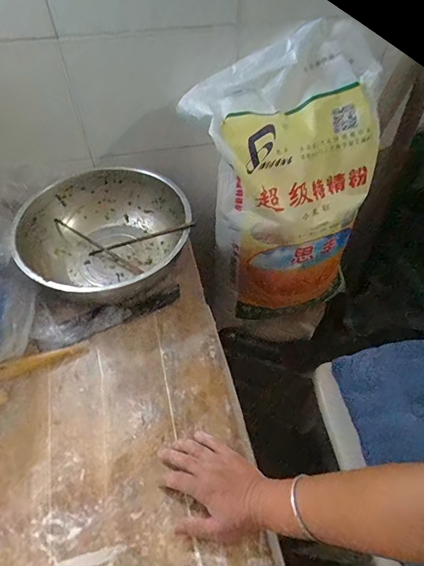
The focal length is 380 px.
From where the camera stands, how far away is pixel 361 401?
32.35 inches

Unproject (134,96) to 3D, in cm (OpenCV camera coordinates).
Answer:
(-17.2, -41.2, 85.1)

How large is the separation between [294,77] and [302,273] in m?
0.43

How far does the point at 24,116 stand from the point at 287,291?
2.347ft

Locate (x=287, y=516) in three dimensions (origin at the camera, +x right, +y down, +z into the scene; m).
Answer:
(0.086, 0.265, 0.437)

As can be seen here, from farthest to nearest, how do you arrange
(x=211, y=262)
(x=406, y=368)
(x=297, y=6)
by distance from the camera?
(x=211, y=262) → (x=406, y=368) → (x=297, y=6)

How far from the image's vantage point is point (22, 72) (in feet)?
2.42

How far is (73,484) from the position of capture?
0.52m

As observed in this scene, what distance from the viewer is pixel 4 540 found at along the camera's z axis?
481 mm

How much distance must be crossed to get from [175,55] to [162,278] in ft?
1.48

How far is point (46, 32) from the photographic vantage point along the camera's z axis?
0.68m

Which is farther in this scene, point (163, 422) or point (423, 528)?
point (163, 422)

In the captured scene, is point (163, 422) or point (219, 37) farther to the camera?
point (219, 37)

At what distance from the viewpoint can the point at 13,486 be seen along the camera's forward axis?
51.8 cm

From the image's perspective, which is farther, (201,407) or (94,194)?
(94,194)

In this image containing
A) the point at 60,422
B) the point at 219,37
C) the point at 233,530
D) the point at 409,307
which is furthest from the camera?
the point at 409,307

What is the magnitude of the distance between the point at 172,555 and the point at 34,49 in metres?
0.85

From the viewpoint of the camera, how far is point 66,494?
51.3 centimetres

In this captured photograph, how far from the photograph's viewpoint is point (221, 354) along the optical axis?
660 mm

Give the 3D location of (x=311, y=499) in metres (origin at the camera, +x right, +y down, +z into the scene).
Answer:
(0.107, 0.233, 0.414)

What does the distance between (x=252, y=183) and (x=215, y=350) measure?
34.4 cm

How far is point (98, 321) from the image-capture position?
66.7 cm

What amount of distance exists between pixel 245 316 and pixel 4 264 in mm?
636
